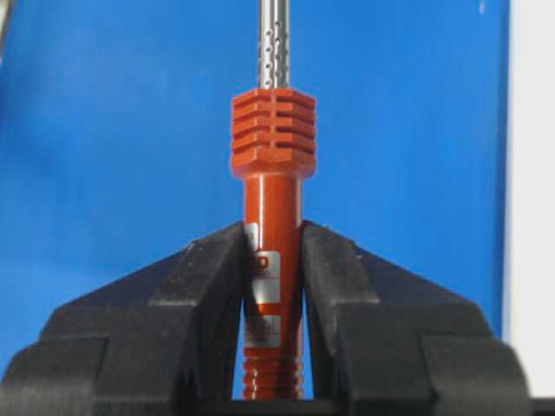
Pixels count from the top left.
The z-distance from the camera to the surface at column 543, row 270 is 257 millimetres.
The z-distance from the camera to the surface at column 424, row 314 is 82 millimetres.
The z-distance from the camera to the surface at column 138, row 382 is 69 millimetres.
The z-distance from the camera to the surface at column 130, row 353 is 74 millimetres.
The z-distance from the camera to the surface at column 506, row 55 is 288 millimetres.
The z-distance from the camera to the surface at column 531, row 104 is 277 millimetres.
